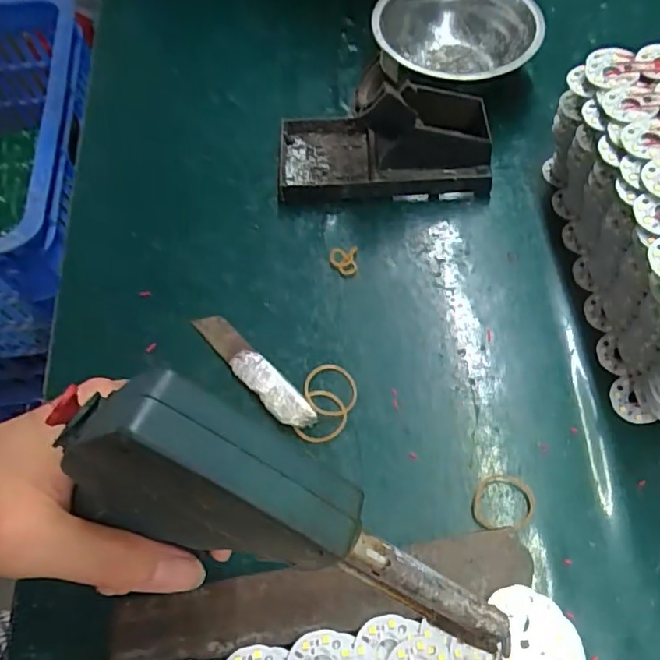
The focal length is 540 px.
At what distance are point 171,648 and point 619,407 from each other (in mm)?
269

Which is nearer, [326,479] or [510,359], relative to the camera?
[326,479]

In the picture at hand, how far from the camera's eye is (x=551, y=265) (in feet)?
1.166

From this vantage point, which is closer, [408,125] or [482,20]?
[408,125]

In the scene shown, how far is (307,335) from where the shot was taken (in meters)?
0.346

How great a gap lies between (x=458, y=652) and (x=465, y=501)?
7.9cm

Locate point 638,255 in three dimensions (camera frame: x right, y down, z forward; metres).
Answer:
(0.167, -0.039, 0.277)

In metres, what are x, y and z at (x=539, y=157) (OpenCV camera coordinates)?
(0.158, -0.125, 0.400)

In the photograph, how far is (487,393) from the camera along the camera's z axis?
1.021ft

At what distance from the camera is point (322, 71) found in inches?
18.68

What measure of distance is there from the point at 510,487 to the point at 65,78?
2.230 feet

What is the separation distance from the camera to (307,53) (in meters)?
0.497

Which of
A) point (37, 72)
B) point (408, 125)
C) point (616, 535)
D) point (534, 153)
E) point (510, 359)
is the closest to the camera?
point (616, 535)

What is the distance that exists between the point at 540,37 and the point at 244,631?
449 millimetres

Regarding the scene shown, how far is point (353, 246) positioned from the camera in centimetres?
37.4

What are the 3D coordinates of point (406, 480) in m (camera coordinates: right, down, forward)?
(0.044, 0.084, 0.287)

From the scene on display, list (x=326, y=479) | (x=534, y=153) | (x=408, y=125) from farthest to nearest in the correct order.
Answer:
(x=534, y=153) → (x=408, y=125) → (x=326, y=479)

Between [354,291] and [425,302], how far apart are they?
4.8 cm

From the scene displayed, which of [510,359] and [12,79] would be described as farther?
[12,79]

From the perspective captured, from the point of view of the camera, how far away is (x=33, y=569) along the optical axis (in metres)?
0.184

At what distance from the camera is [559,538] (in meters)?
0.262

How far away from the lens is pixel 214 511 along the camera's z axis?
166 millimetres

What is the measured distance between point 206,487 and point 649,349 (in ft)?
0.818
